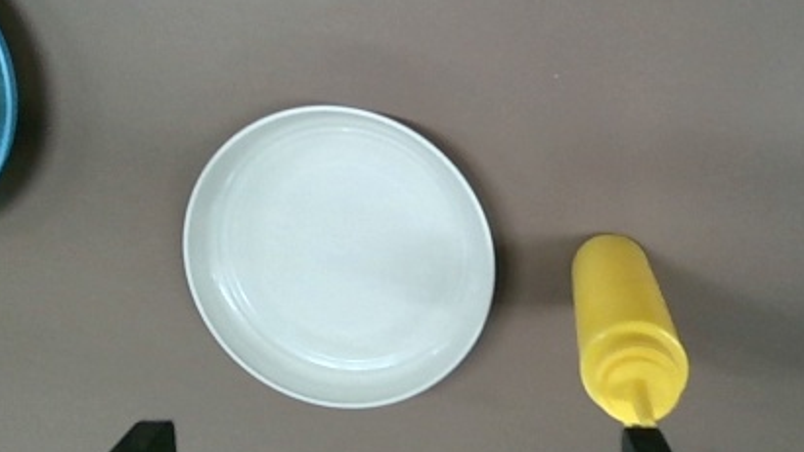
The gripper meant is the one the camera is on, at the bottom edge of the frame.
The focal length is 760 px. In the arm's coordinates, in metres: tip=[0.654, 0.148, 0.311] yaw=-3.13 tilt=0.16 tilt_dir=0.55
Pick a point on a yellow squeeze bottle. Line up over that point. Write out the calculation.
Yellow squeeze bottle: pixel (632, 359)
Where the gripper would land: (503, 166)
Gap right in the image ≈ 0.065 m
Gap up in the image ≈ -0.054 m
Image right, in the arm's axes = (cos(yaw), sin(yaw)) = (cos(-3.13), sin(-3.13)) = (-1.000, -0.012)
Image up, in the arm's axes = (-sin(yaw), cos(yaw)) = (0.012, -1.000)
Move = gap right × image right + gap up × image up = 0.065 × (-1.000, -0.012) + (-0.054) × (0.012, -1.000) = (-0.066, 0.053) m
Target = tip + move = (0.654, 0.148) + (-0.066, 0.053) = (0.588, 0.201) m
Length of the move = √((-0.066)² + 0.053²) = 0.085 m
Lined up before the move (within 0.02 m)? 0.085 ≥ 0.02, so no
